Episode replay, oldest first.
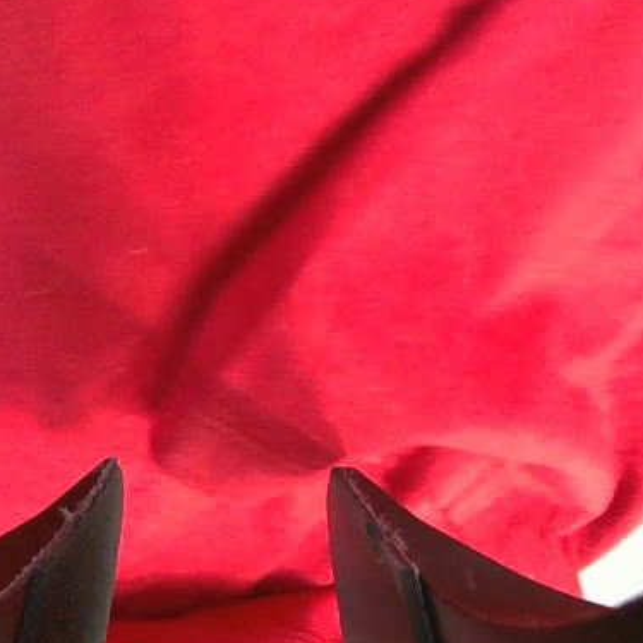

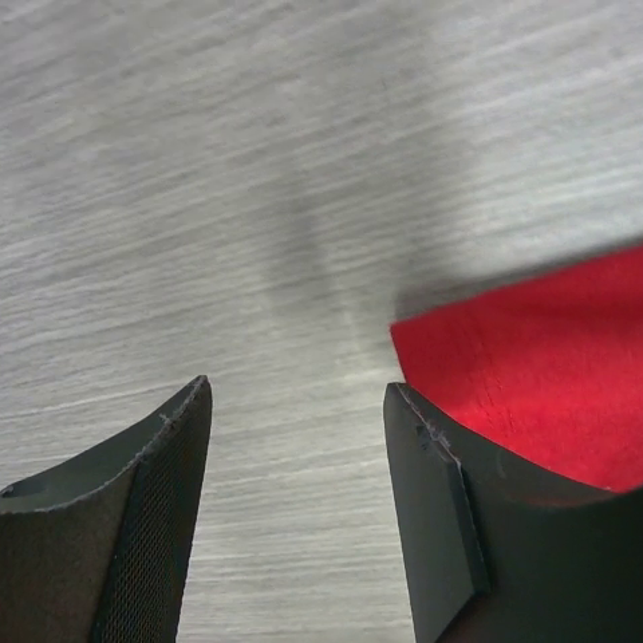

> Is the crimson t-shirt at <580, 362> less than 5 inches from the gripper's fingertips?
Yes
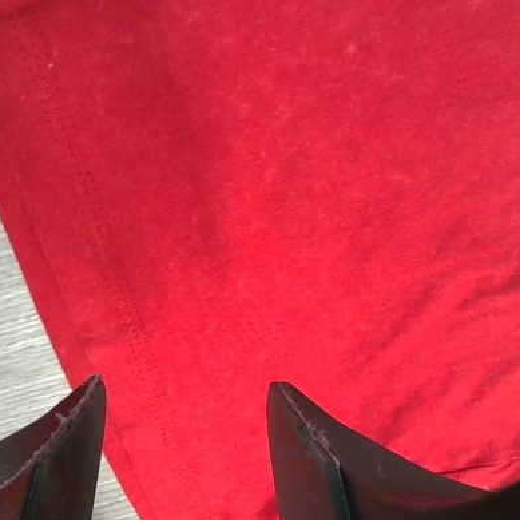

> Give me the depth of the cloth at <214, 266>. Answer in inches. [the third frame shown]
The camera is separated from the cloth at <214, 266> by 8 inches.
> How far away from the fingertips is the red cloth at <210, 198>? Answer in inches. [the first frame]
Measured at the fingertips, my distance to the red cloth at <210, 198> is 2 inches.
